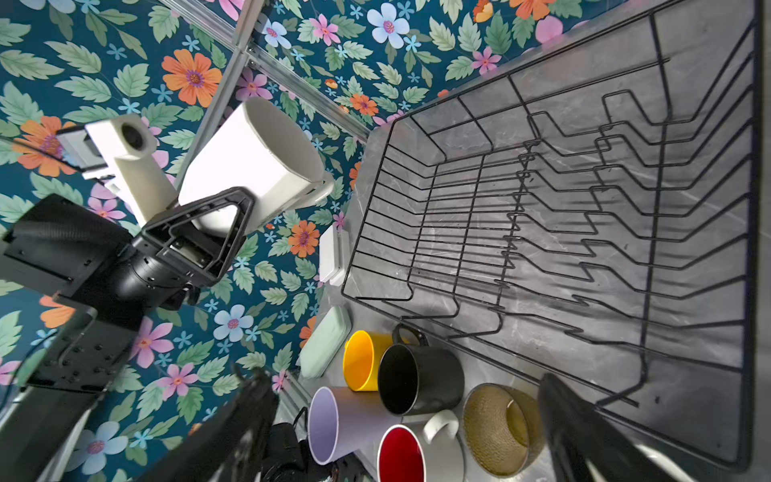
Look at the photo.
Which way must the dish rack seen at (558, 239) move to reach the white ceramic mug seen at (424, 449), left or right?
left
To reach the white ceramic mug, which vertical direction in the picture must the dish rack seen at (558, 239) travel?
down
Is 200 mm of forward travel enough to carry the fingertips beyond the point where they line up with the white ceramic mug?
yes
